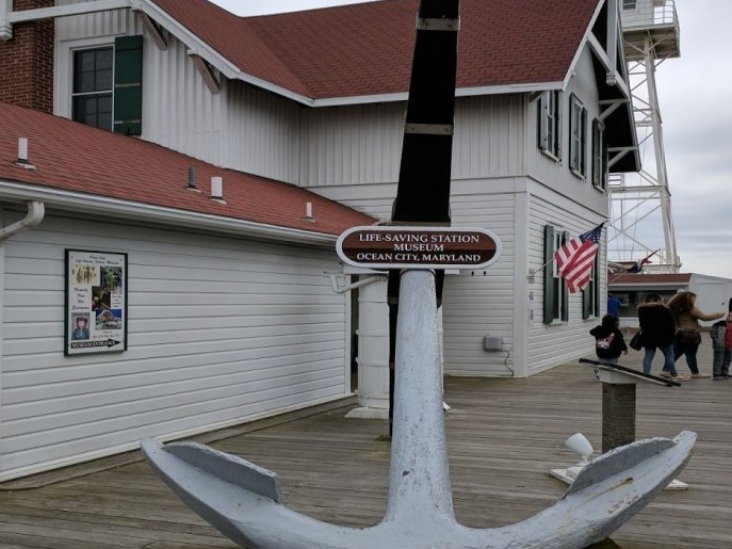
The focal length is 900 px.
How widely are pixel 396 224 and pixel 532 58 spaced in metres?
11.5

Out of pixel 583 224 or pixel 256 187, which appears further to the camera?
pixel 583 224

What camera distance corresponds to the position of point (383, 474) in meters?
7.43

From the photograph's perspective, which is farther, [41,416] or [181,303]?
[181,303]

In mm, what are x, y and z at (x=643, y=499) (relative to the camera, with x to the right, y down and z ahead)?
(1405, 1140, 4489)

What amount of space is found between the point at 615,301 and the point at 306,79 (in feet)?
39.6

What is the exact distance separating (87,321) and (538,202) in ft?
34.1

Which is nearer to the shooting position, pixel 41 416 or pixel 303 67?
pixel 41 416

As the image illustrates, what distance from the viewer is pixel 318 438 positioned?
932 cm

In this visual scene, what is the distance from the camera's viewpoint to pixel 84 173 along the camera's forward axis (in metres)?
8.22

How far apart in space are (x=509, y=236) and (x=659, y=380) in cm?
1020

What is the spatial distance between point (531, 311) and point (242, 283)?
729 cm

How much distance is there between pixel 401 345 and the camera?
191 inches

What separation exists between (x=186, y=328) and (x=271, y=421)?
1765 mm

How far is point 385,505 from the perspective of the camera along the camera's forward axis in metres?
6.37

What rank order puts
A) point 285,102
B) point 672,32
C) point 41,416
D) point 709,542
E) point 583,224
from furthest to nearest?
point 672,32 > point 583,224 > point 285,102 > point 41,416 > point 709,542

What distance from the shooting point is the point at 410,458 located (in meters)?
4.59

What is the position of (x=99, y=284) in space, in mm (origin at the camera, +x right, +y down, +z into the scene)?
(-2368, 87, 8148)

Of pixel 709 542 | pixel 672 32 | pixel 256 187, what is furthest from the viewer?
pixel 672 32

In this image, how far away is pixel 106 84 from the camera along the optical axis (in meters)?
14.9

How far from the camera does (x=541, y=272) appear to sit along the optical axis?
16921 mm

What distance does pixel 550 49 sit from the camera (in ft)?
51.7

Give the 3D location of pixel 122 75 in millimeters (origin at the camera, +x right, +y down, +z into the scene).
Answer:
(-3870, -3162, 14621)
